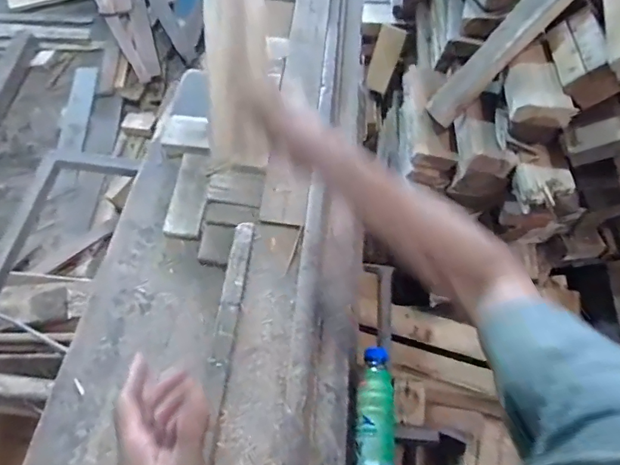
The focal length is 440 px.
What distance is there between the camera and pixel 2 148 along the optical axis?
6.138 feet

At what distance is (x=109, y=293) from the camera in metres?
0.80

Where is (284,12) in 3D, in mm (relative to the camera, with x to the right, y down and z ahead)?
(-69, -597, 1182)

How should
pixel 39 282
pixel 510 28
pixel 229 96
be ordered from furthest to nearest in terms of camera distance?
pixel 39 282, pixel 510 28, pixel 229 96

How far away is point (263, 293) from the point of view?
79.8 centimetres

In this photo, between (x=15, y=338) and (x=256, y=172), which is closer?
(x=256, y=172)

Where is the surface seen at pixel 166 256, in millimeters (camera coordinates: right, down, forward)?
(-279, 47, 854)

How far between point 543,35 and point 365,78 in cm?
49.6

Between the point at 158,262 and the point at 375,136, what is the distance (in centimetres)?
67.4

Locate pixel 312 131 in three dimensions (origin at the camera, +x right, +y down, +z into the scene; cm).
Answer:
(0.3, -11.6, 50.1)

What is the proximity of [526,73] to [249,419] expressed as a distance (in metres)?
0.75

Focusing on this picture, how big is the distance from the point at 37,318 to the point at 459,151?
4.239 ft

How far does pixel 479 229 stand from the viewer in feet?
1.47

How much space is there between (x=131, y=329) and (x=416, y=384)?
0.64 m

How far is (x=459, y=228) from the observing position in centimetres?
45.5

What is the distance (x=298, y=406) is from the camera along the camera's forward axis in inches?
26.17

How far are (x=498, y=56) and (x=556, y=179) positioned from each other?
0.772ft

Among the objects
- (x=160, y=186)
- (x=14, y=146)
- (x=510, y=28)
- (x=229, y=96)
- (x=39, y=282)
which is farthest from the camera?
(x=14, y=146)

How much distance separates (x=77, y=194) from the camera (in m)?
1.67

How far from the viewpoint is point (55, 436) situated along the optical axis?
0.69 metres

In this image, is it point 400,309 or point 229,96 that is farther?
point 400,309

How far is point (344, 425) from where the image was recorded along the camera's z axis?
68.1 centimetres

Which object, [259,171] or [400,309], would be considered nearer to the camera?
[259,171]
